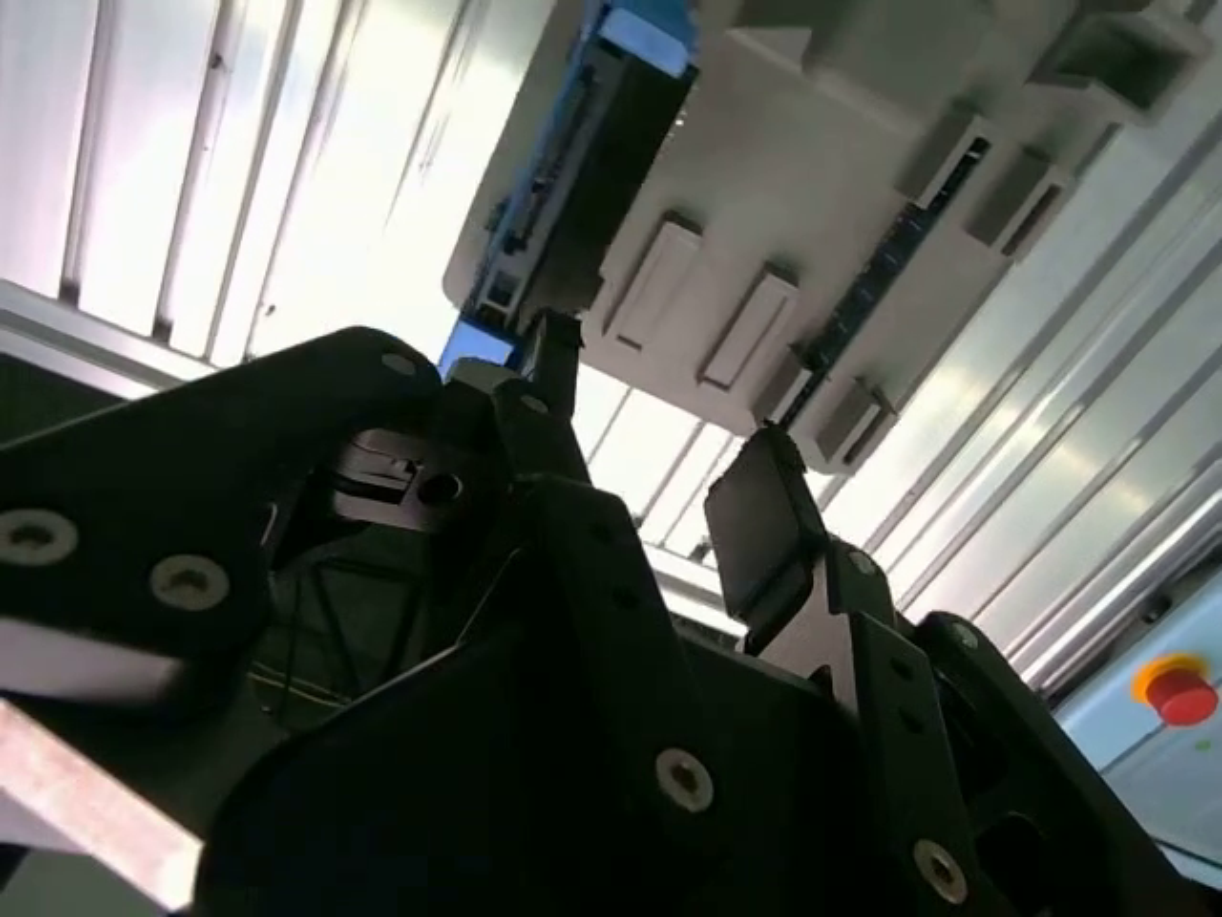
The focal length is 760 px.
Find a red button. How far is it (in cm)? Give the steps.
Location: (1180, 696)
Edges: (1159, 676), (1204, 720)
Size in pixels = √((1204 − 1159)² + (720 − 676)²) = 63 px
Real size ≈ 3.1 cm
Depth = focal length × real size ÷ size in pixels = 760 × 3.1 ÷ 63 = 37.4 cm
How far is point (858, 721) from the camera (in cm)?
8.2
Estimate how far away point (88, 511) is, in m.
0.06
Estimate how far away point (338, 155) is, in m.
0.30
